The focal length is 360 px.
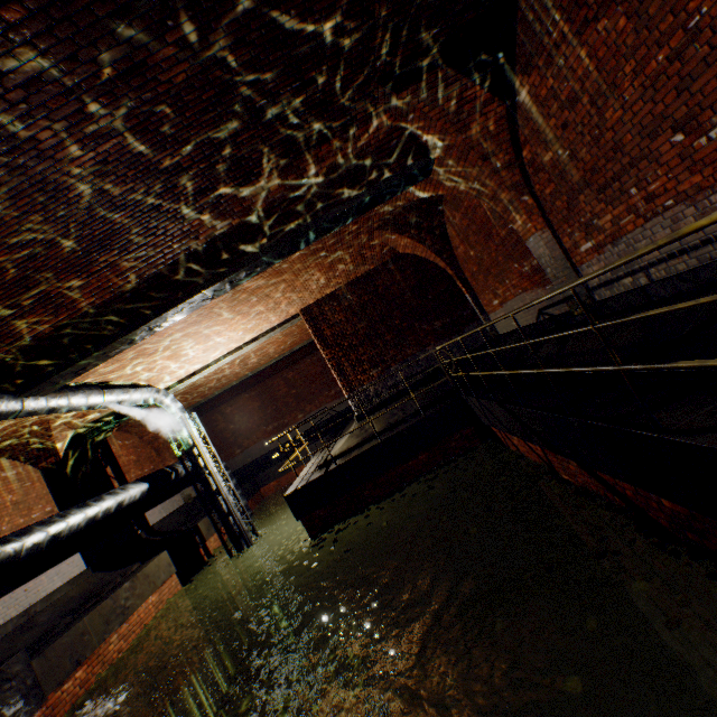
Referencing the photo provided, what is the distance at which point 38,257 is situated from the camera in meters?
4.44

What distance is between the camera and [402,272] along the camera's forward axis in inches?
445

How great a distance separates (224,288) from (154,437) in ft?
40.5

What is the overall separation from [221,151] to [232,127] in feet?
1.18

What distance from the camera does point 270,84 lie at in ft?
12.8

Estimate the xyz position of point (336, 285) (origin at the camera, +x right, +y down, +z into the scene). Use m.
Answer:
(-0.68, -2.29, 11.16)

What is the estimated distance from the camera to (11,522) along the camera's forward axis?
956 cm

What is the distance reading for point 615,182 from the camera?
4637mm

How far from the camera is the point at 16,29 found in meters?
2.29

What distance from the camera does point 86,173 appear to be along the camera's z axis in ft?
12.3

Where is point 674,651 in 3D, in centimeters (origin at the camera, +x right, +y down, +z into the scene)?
(428, 396, 484)

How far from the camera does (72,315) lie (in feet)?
18.6

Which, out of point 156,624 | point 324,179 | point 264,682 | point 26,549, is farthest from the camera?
point 264,682

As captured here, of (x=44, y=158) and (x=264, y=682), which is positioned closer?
(x=44, y=158)

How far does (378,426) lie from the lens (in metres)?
10.2

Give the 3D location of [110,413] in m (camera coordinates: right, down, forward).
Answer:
(-7.79, 1.74, 11.25)

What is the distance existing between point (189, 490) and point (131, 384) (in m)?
9.11

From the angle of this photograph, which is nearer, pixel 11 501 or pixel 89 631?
pixel 89 631

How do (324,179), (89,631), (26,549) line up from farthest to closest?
1. (89,631)
2. (26,549)
3. (324,179)

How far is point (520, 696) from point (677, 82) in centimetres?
950

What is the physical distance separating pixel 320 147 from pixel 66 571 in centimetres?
1296

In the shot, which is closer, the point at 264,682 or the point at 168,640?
the point at 168,640

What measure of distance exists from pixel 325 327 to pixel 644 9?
9.06 m
